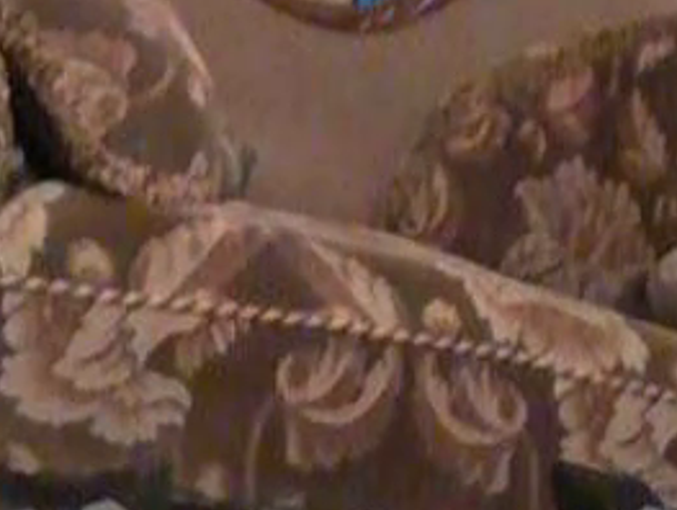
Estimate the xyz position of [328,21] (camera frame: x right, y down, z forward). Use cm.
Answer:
(-2.3, -38.4, 182.1)

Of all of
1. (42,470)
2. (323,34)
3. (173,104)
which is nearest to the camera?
(42,470)

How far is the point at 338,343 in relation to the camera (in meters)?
0.903

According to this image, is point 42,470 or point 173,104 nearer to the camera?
point 42,470

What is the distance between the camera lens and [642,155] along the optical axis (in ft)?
5.488

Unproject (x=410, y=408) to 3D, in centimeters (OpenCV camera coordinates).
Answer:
(7.8, 12.4, 92.0)

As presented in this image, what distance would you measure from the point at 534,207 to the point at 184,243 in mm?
867

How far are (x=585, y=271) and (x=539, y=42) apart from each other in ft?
1.261

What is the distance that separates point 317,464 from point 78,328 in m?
0.270

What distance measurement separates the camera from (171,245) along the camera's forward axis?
34.87 inches

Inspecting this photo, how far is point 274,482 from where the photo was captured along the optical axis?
889 millimetres

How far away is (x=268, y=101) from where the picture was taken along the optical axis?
1.713m

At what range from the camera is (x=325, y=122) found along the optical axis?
68.29 inches

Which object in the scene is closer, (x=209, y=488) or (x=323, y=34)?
(x=209, y=488)

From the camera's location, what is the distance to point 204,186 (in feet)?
3.355

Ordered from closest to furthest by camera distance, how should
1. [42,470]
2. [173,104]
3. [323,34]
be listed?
[42,470] → [173,104] → [323,34]

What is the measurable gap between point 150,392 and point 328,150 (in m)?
0.917

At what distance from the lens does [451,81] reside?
5.986 feet

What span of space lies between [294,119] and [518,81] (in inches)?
17.89

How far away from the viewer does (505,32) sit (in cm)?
186.9

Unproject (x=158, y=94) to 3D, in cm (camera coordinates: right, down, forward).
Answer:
(-21.5, -14.5, 98.8)

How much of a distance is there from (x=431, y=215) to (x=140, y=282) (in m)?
0.799
